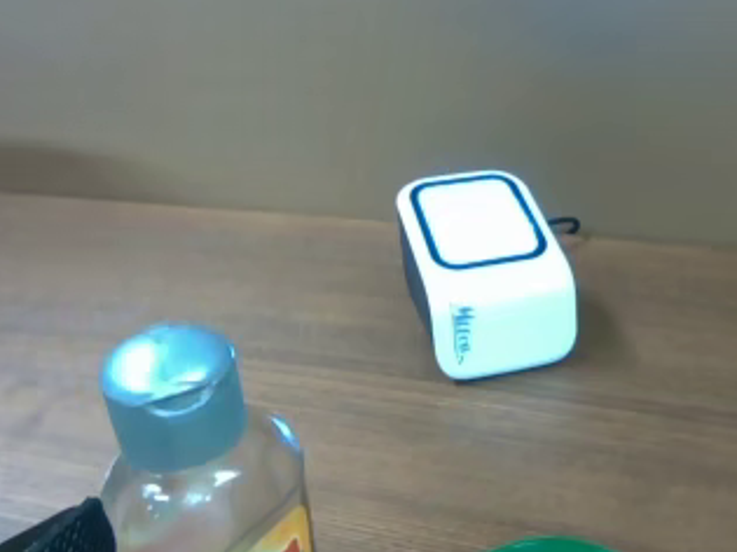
Relative to the camera, pixel (x=490, y=309) sits at a depth of 17.1 inches.
The photo places pixel (x=223, y=155) at a depth of 28.7 inches.
Comparing how far pixel (x=87, y=155) and pixel (x=623, y=263) are from the camera, the farther is pixel (x=87, y=155).
